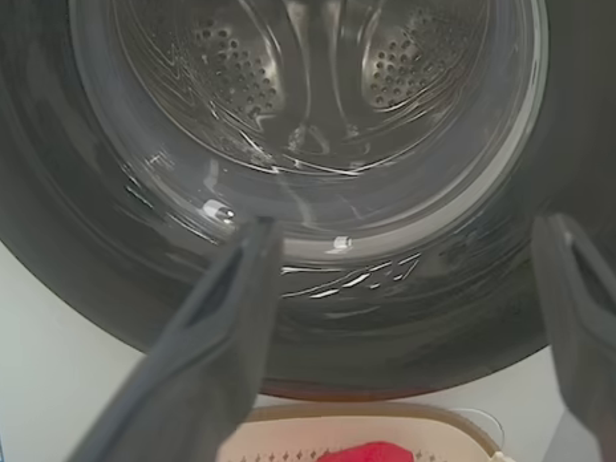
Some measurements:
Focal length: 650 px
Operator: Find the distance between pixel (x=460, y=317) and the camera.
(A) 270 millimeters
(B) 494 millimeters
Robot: (B)
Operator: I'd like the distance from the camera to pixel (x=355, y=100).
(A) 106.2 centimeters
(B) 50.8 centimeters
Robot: (B)
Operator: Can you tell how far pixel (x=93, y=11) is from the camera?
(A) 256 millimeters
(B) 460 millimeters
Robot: (B)
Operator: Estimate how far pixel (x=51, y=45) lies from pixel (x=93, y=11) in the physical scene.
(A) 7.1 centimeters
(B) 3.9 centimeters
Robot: (B)
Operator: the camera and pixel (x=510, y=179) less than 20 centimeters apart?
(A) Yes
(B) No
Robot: (B)
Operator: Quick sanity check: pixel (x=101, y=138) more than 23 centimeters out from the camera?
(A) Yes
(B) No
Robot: (A)
